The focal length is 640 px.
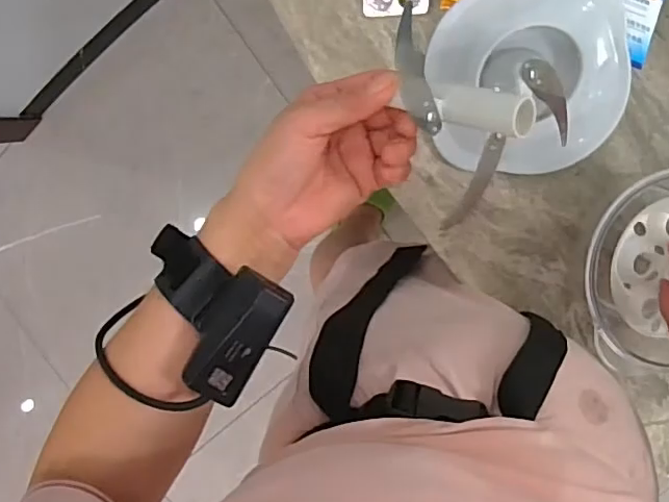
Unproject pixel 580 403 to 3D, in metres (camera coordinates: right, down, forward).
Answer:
(0.153, 0.097, 0.373)

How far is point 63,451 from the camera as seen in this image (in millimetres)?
339

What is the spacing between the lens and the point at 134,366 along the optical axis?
1.152 feet

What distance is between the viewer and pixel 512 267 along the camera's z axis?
20.61 inches

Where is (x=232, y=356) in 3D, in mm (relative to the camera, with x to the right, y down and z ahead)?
(-54, 52, 323)

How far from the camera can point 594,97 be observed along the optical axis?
459 mm

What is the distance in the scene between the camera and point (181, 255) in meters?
0.363

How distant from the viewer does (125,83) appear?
4.010ft

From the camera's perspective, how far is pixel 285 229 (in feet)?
1.175

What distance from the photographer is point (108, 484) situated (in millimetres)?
336

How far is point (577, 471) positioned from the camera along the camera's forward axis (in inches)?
12.17
